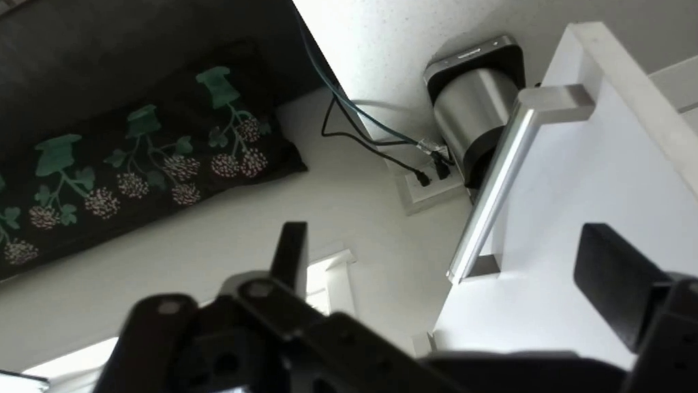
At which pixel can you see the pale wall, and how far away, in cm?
(377, 242), 108 centimetres
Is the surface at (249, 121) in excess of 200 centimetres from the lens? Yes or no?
no
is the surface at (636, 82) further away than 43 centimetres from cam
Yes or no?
no
